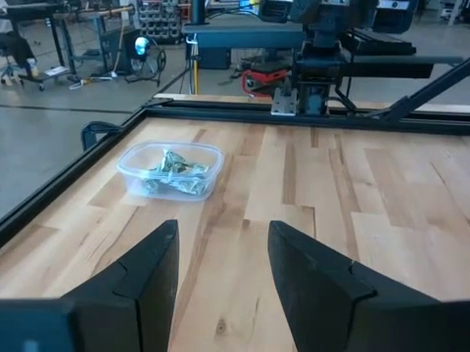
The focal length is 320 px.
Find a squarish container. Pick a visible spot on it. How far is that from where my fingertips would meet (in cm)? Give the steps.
Where the fingertips would meet: pixel (225, 234), depth ≈ 11.0 cm
Squarish container: pixel (150, 184), depth ≈ 43.9 cm
Forward = object depth - fingertip depth = 43.9 - 11.0 = 32.9 cm
Right of the fingertips ≈ -7.3 cm
Down from the fingertips ≈ -1.2 cm
Straight-line distance = √(forward² + right² + down²) = √(32.9² + (-7.3)² + (-1.2)²) = 33.7 cm
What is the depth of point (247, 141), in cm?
59.3
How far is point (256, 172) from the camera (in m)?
0.49
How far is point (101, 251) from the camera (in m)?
0.36
